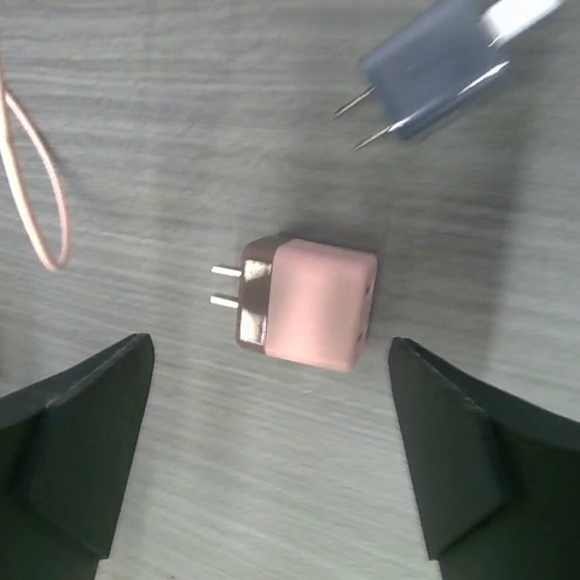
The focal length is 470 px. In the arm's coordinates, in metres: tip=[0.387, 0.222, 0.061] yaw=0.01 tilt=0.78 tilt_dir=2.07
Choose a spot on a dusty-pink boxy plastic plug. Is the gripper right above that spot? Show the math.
Dusty-pink boxy plastic plug: at (303, 302)
Going straight down, the gripper lands at: (290, 332)
Gap right in the image ≈ 0.005 m
Gap up in the image ≈ 0.011 m
Image right, in the arm's axes = (cos(yaw), sin(yaw)) = (cos(0.01), sin(0.01)) = (1.000, 0.010)
Image up, in the arm's axes = (-sin(yaw), cos(yaw)) = (-0.010, 1.000)
Move = gap right * image right + gap up * image up = 0.005 * (1.000, 0.010) + 0.011 * (-0.010, 1.000) = (0.005, 0.011) m
Target = tip + move = (0.387, 0.222) + (0.005, 0.011) = (0.392, 0.233) m
Length of the move = sqrt(0.005^2 + 0.011^2) = 0.012 m
Lined up (within 0.02 m)? 0.012 < 0.02, so yes
